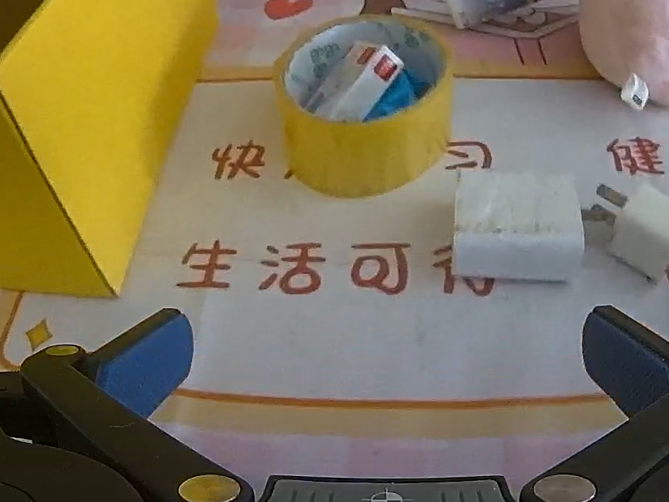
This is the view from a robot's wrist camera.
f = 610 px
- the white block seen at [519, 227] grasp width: 4.9 centimeters
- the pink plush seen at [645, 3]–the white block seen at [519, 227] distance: 13.7 centimeters
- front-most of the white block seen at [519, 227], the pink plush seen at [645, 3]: the white block
